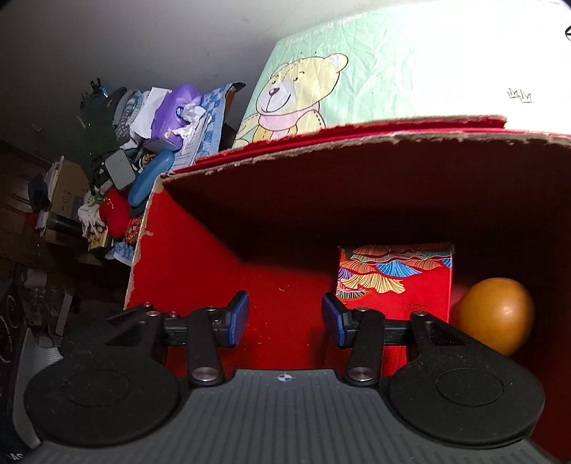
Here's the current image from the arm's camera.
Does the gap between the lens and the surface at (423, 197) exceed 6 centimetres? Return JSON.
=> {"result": true}
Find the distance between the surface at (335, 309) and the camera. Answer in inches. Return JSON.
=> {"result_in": 4.3}
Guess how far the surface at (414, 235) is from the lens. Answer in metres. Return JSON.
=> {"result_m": 0.170}
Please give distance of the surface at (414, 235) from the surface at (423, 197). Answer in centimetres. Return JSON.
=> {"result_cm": 4.1}
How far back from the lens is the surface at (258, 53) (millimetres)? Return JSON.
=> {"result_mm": 498}
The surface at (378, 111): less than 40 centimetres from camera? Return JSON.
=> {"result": true}
